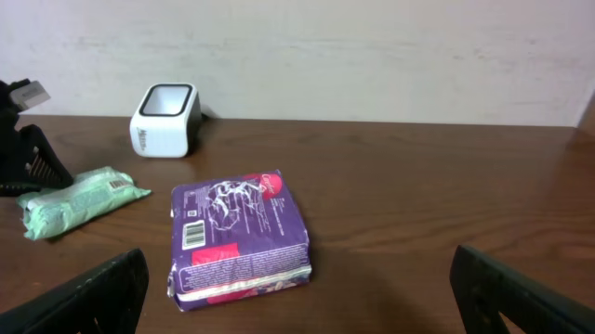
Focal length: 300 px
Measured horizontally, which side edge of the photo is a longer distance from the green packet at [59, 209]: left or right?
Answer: right
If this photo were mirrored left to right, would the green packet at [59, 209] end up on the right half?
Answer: yes
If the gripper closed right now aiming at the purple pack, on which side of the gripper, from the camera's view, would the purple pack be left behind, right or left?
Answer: left
